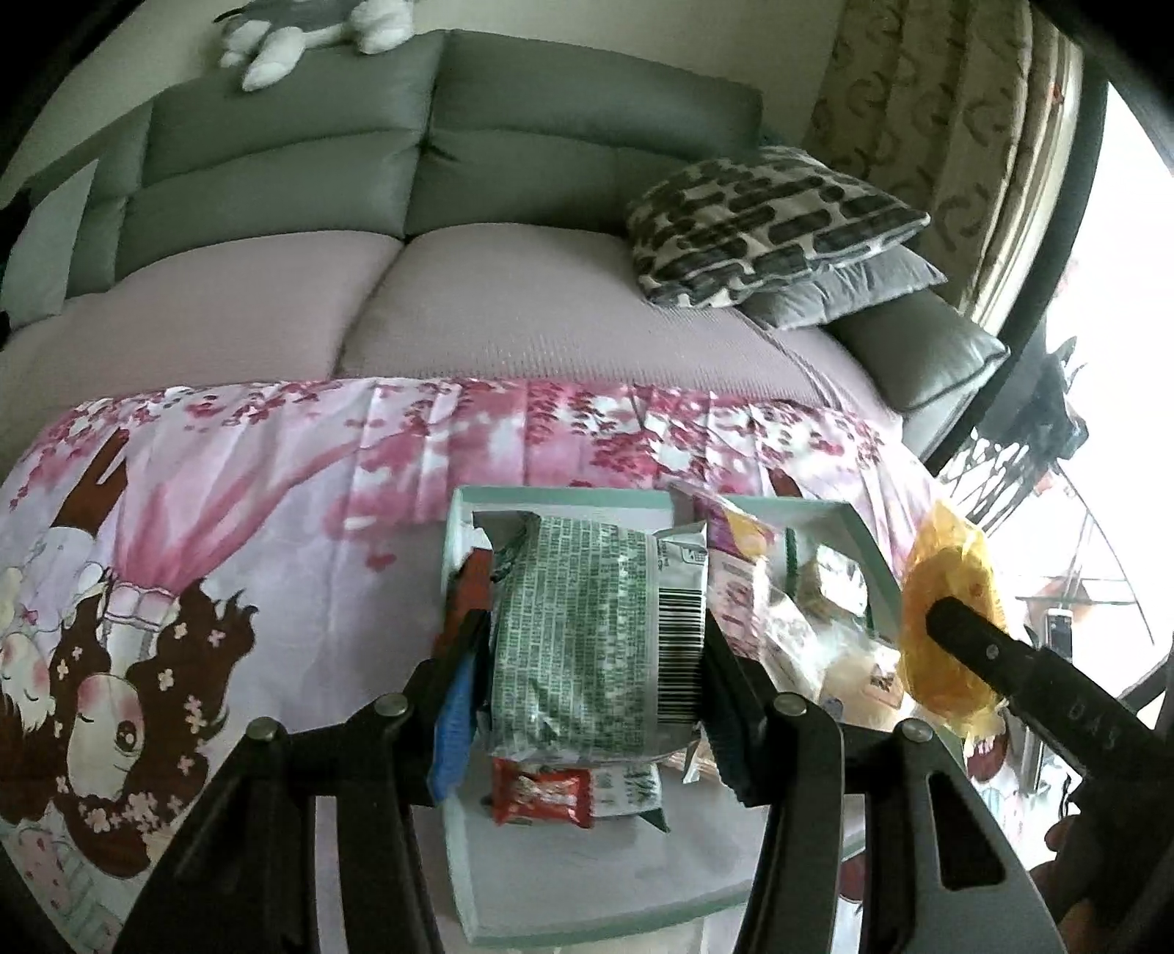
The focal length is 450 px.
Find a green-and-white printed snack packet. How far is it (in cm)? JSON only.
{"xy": [588, 630], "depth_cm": 9.9}
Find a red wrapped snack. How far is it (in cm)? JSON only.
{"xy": [542, 798], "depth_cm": 13.8}
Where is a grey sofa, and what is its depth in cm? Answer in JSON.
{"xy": [409, 293], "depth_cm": 47.1}
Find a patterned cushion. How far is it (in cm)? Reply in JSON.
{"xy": [771, 221], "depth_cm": 45.8}
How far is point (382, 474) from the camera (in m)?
0.275
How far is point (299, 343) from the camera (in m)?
0.402
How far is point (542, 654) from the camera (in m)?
0.095
